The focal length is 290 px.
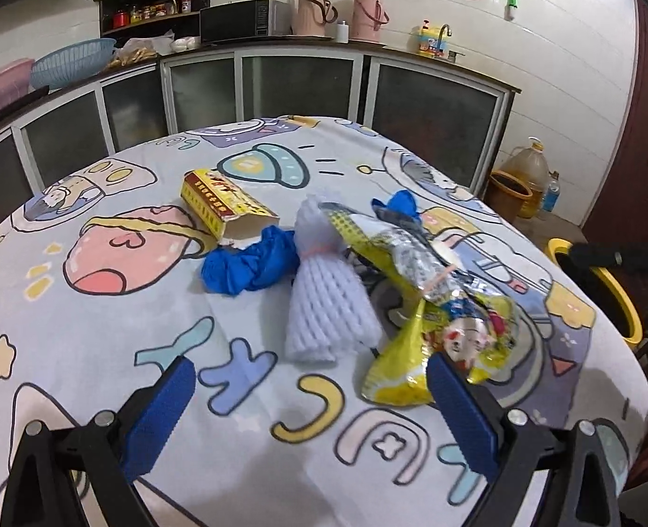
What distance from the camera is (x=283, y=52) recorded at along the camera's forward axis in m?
1.04

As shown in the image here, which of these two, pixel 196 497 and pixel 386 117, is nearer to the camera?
pixel 196 497

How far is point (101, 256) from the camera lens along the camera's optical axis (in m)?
0.23

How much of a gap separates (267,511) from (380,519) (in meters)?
0.06

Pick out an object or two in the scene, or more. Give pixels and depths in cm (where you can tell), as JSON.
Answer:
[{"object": "yellow box", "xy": [226, 203], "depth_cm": 23.9}, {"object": "shiny yellow snack wrapper", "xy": [428, 313], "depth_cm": 17.5}, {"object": "white foam net", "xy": [327, 295]}]

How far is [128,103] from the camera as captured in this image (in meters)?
1.10

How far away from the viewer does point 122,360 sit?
0.16 meters

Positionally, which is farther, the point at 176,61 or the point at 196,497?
the point at 176,61

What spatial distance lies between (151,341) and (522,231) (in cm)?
178.1

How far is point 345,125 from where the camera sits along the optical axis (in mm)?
590

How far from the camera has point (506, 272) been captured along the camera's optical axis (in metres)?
0.28

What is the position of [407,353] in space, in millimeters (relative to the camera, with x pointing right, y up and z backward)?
(51, -54, -165)

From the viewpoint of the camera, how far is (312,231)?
0.21 metres

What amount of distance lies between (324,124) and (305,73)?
805 millimetres

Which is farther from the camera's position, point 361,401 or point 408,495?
point 361,401

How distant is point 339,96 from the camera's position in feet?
3.76

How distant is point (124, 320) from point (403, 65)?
1.28 meters

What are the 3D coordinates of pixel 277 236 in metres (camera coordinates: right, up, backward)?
(-0.037, 0.022, -0.228)
